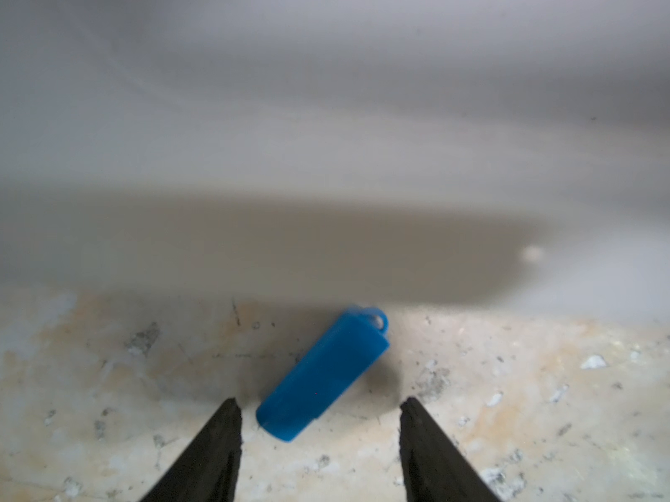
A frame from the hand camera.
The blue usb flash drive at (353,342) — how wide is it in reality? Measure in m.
My estimate is 0.017 m.
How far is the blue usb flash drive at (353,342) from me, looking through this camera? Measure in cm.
Looks like 8.8 cm.
